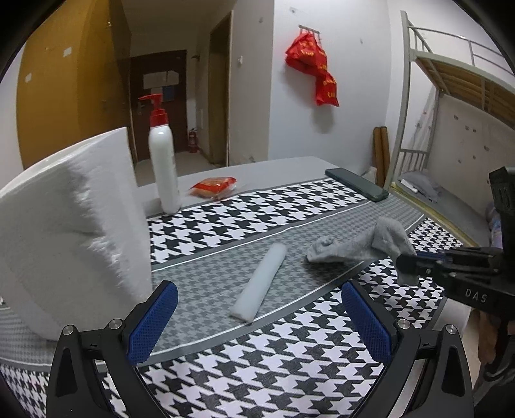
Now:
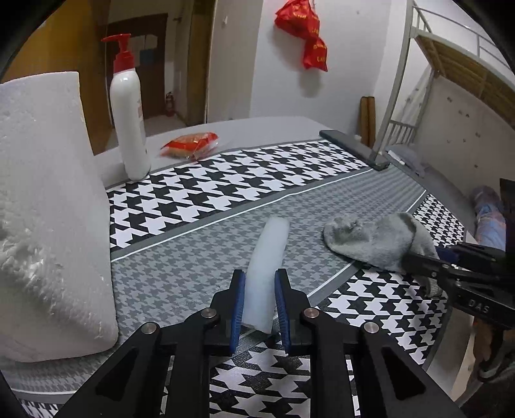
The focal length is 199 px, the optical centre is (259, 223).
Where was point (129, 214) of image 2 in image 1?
[166, 239]
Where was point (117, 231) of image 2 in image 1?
[156, 250]
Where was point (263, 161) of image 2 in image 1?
[273, 200]
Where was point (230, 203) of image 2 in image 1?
[244, 234]
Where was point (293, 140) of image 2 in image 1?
[301, 180]
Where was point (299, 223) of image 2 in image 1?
[296, 249]
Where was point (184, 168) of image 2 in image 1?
[209, 206]
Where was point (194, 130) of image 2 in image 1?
[217, 173]
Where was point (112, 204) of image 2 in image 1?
[151, 231]
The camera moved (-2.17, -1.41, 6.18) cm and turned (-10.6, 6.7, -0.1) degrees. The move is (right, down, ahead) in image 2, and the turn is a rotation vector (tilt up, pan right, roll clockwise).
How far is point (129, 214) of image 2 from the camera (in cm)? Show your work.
In image 1: (166, 239)
Lens distortion: too large to triangulate
Depth by eye ~ 18.2 cm
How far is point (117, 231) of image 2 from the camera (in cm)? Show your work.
In image 1: (156, 250)
Lens distortion: too large to triangulate
Depth by eye ~ 16.4 cm
